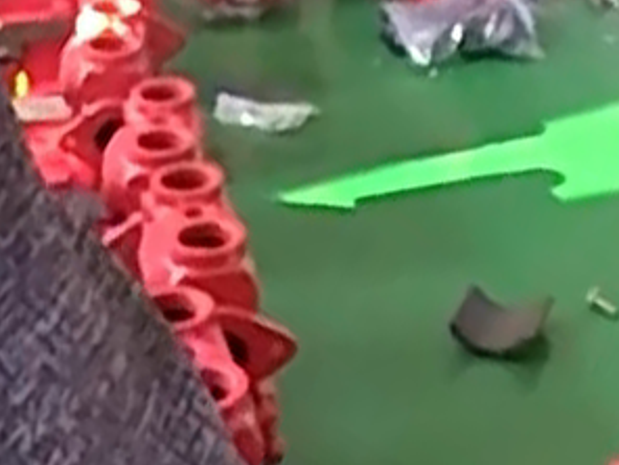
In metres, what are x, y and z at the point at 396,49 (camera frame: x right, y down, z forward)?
(0.090, -0.189, 1.626)

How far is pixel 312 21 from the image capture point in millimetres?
1722

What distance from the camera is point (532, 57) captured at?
5.142ft

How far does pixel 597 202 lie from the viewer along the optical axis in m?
1.323

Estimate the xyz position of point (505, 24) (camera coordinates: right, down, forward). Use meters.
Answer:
(0.196, -0.209, 1.572)

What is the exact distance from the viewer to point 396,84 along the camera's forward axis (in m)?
1.634

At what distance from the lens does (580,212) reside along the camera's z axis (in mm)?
1351

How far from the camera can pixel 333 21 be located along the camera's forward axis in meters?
1.695

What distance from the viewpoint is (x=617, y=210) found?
1.297 metres

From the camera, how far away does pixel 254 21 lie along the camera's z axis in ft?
5.740

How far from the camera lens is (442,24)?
5.225ft

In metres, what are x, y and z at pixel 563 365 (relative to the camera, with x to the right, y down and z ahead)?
(0.174, 0.091, 1.080)
